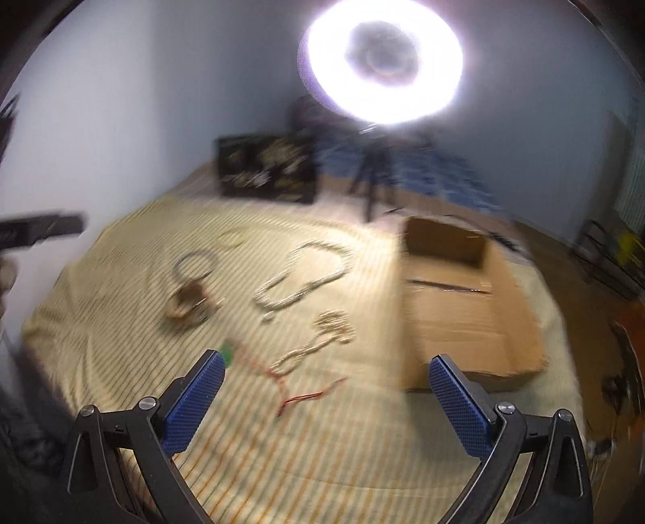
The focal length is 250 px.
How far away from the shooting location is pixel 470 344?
26.4cm

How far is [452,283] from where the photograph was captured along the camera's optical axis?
0.345 m

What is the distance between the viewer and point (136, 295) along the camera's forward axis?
292 millimetres

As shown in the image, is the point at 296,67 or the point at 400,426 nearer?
the point at 400,426

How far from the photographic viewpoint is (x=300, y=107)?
1019mm

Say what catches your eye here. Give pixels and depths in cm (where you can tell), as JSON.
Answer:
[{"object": "red cord", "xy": [298, 396]}, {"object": "box", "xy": [463, 306], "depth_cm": 31.4}, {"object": "green pendant", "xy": [227, 352], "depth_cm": 25.0}]

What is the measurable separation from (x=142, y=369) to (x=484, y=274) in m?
0.512

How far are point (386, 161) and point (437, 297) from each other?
312mm

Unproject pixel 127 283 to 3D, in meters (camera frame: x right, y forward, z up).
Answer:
(-0.314, 0.305, -0.005)

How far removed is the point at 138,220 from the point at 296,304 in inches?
17.16

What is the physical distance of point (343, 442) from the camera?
18.9 centimetres

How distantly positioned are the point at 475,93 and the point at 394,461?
1.841 meters

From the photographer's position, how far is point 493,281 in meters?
0.329

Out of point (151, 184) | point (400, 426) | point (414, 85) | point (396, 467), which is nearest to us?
point (396, 467)

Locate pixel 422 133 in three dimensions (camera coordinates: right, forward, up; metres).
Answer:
(0.469, 0.969, 0.703)

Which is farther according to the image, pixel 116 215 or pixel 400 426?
pixel 116 215

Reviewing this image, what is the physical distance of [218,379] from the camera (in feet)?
0.321

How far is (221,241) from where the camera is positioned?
396mm
